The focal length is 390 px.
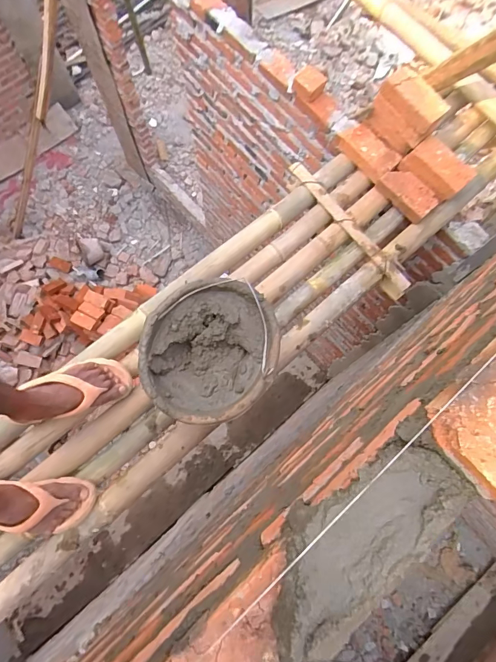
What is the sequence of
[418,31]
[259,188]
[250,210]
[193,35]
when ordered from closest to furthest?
[418,31] → [193,35] → [259,188] → [250,210]

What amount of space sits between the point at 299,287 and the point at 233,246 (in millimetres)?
198

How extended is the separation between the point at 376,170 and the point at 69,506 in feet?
3.598

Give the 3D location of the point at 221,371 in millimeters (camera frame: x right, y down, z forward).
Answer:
(-56, 83, 809)

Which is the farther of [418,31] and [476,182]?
[418,31]

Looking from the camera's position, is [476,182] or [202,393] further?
[476,182]

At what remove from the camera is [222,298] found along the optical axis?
0.814 metres

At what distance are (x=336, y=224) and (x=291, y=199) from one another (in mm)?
139

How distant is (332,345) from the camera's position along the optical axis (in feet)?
7.656

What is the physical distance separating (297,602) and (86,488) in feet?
2.327

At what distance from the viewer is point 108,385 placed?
879 mm

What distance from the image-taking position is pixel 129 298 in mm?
2682

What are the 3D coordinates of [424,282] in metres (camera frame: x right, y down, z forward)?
(0.600, -0.166, 1.328)

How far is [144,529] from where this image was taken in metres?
2.583

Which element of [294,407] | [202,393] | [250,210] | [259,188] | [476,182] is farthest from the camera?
[294,407]

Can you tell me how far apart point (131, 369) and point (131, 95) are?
7.452 feet

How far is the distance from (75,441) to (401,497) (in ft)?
2.569

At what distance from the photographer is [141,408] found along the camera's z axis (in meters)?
0.909

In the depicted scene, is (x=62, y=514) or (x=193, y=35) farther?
(x=193, y=35)

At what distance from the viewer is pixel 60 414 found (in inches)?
32.50

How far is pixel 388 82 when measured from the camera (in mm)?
989

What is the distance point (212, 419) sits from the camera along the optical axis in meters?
0.738

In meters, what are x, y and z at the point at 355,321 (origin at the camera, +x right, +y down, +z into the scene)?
(0.535, -0.047, 1.943)
